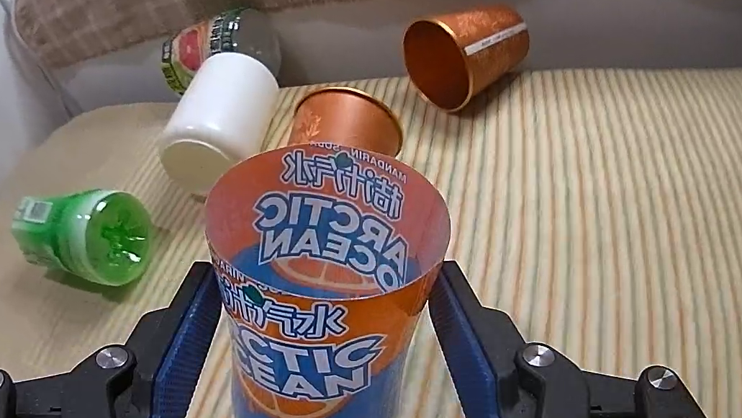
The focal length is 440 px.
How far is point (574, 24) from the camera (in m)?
0.327
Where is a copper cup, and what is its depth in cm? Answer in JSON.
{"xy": [432, 55], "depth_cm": 32.5}
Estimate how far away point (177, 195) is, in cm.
34.1
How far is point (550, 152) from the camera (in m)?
0.263
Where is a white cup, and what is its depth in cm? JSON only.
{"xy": [219, 123], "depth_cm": 28.8}
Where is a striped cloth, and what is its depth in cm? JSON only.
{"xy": [640, 218], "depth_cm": 20.5}
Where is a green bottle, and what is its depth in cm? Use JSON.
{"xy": [91, 234], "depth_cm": 24.7}
